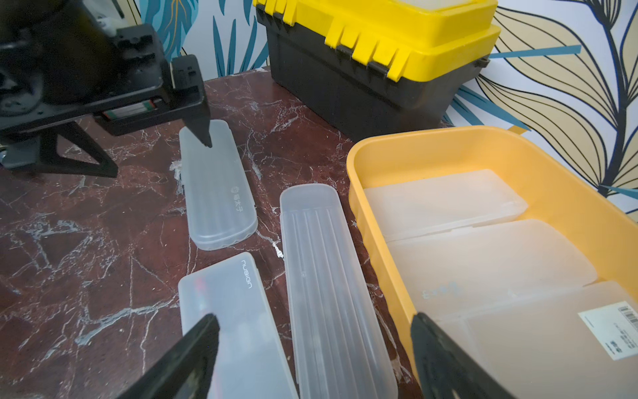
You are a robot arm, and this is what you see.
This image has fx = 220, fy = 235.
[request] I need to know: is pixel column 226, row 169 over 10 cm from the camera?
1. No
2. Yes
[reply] 2.
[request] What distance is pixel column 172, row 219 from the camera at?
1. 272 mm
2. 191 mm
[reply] 1.
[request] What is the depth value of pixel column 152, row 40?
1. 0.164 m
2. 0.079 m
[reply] 1.
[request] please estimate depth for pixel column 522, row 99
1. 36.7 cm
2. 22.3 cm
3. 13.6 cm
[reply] 1.
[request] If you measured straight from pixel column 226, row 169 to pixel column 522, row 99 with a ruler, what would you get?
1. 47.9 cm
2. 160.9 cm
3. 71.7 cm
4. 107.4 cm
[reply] 1.
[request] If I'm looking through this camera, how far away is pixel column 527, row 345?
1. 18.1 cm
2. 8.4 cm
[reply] 1.
